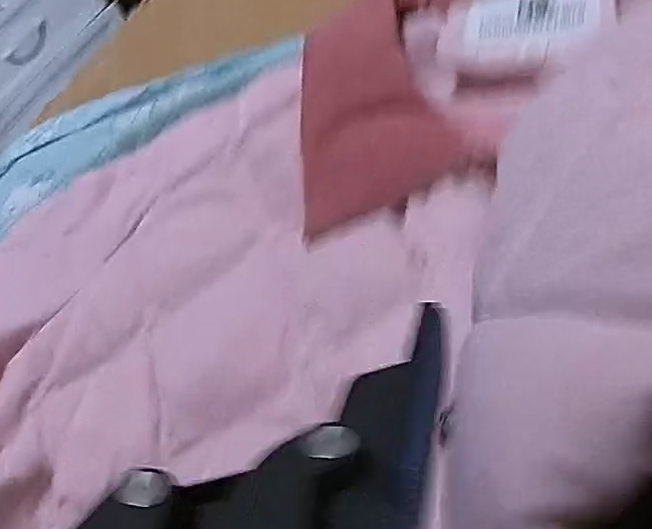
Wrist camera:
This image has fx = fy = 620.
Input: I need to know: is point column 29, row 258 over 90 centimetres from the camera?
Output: no
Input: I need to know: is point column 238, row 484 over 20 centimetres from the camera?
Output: no
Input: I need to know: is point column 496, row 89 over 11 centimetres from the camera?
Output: yes
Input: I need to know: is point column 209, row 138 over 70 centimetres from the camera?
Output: no
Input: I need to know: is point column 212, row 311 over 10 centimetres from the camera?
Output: yes
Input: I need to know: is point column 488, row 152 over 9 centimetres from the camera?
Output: yes
